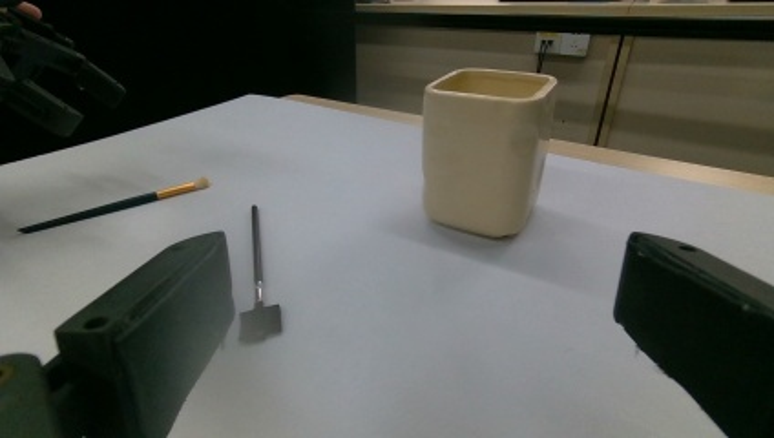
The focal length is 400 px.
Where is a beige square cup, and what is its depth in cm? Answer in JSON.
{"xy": [488, 112], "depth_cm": 25.3}
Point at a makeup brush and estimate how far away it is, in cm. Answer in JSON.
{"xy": [198, 185], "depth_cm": 40.3}
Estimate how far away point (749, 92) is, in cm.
111.5
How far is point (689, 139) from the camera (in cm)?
124.8
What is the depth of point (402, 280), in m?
0.272
